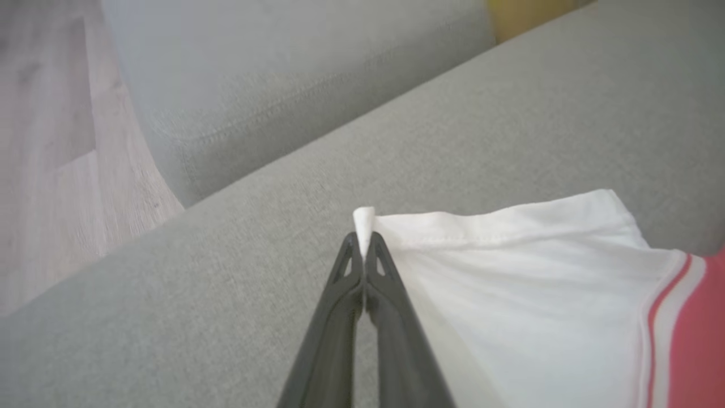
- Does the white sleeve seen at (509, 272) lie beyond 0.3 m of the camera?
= no
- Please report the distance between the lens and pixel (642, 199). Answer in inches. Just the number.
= 6.6
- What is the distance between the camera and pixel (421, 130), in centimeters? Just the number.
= 22.5
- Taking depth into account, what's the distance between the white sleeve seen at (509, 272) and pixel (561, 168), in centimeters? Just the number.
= 9.5
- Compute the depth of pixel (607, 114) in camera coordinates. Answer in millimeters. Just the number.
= 209
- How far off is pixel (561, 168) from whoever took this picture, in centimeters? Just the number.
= 18.6
